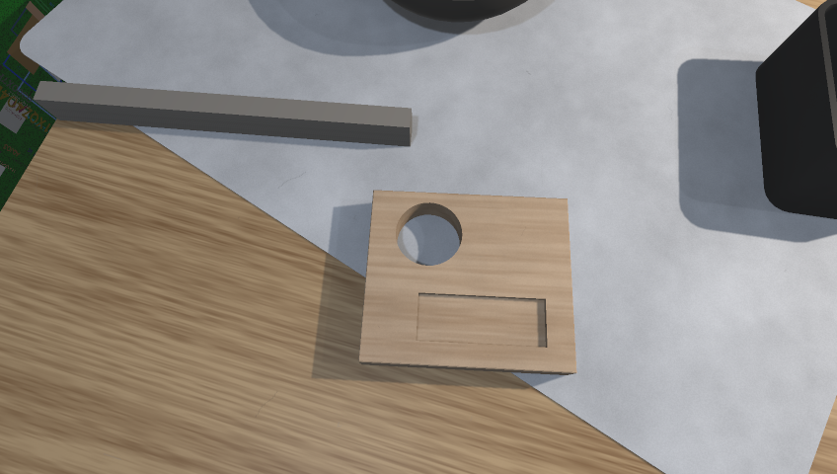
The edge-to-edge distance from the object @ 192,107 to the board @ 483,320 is 4.0 cm.
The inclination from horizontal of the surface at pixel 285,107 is 0 deg.
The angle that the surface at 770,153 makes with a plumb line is 0 deg.
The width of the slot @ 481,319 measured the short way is 2.6 cm.
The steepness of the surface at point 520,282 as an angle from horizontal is 0 deg.
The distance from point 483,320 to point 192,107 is 21.8 cm.
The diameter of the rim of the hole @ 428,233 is 3.8 cm.
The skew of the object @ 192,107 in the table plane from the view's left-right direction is 5 deg.
